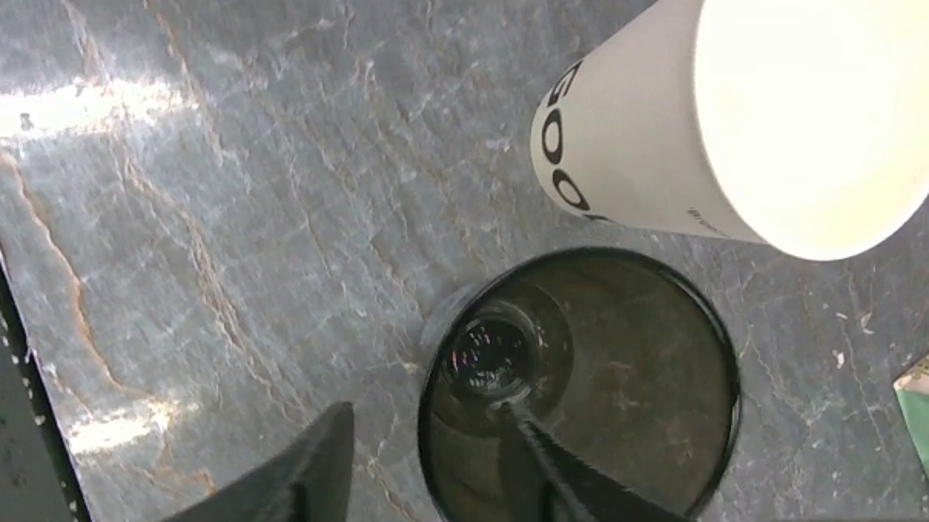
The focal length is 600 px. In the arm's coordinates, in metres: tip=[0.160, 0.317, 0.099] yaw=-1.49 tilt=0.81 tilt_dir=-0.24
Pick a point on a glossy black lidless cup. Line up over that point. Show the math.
Glossy black lidless cup: pixel (579, 370)
Going straight down, the gripper lands at: (356, 365)
Gap right in the picture ≈ 0.077 m
Gap up in the picture ≈ -0.001 m
Picture right, in the arm's axes = (cos(yaw), sin(yaw)) = (cos(-1.49), sin(-1.49)) = (0.081, -0.997)
Picture up, in the arm's axes = (-sin(yaw), cos(yaw)) = (0.997, 0.081)
Move = gap right × picture right + gap up × picture up = 0.077 × (0.081, -0.997) + (-0.001) × (0.997, 0.081) = (0.005, -0.077) m
Goal = tip + move = (0.160, 0.317) + (0.005, -0.077) = (0.165, 0.240) m
Length of the move = √(0.005² + (-0.077)²) = 0.077 m
Lined up before moving (within 0.02 m)? 0.077 ≥ 0.02, so no
